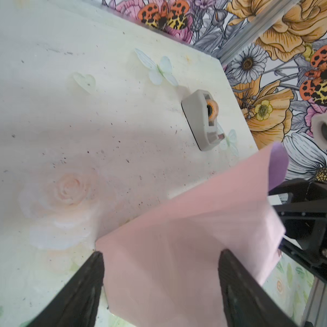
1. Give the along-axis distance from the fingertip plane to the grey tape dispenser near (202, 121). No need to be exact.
0.31 meters
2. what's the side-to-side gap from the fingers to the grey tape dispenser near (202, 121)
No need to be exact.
0.09 meters to the right
